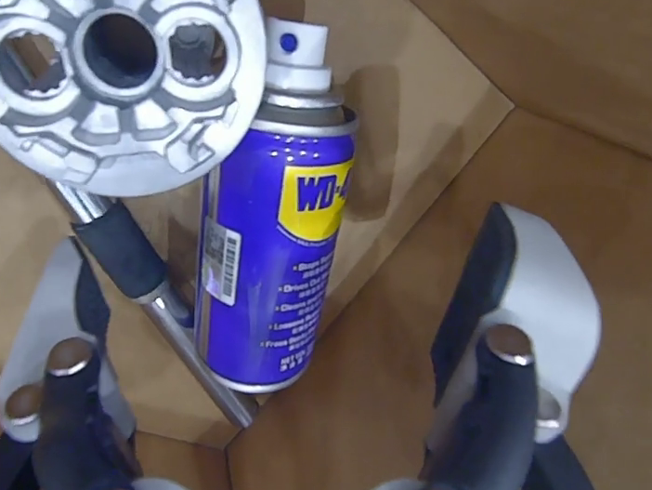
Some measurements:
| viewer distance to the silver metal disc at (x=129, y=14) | 8.4 cm. |
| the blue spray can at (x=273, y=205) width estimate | 4.2 cm. |
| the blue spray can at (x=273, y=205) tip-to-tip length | 11.7 cm. |
